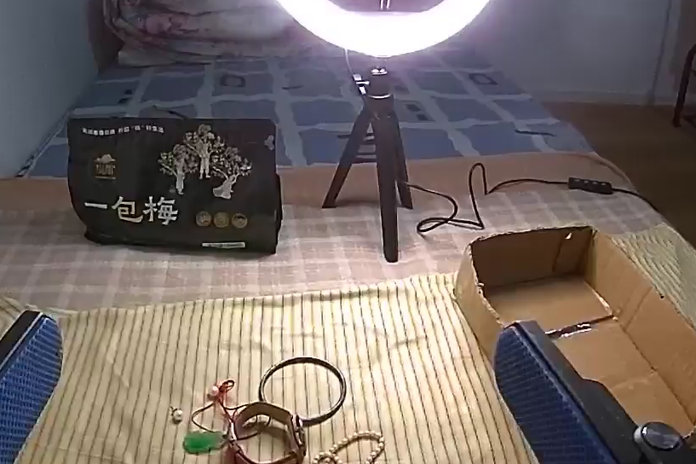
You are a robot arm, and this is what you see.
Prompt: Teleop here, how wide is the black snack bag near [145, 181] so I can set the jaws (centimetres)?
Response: Roughly 14.3 cm.

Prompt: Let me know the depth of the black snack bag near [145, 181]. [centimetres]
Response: Roughly 56.2 cm.

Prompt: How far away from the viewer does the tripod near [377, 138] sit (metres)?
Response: Roughly 0.561 m.

